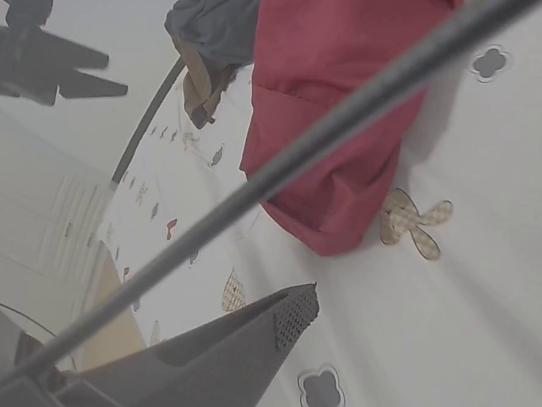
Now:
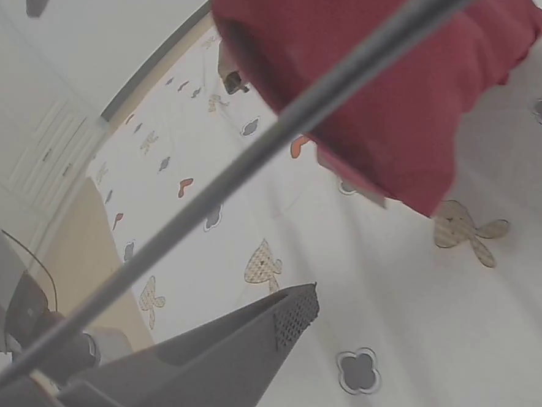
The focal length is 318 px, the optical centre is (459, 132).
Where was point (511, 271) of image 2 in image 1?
[460, 260]
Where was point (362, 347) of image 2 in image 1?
[323, 365]
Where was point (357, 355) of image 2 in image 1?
[319, 373]
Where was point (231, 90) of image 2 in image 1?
[199, 125]
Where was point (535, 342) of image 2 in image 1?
[496, 342]
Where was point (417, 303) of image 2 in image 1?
[367, 310]
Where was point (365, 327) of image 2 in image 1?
[322, 342]
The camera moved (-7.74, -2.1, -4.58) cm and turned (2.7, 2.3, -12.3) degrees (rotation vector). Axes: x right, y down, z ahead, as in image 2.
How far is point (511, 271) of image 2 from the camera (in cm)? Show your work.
Same point in image 1: (460, 260)
Lens distortion: too large to triangulate
Depth by eye ≈ 27.3 cm
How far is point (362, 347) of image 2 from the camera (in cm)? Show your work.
Same point in image 1: (323, 365)
Lens distortion: too large to triangulate
Depth by eye ≈ 25.7 cm
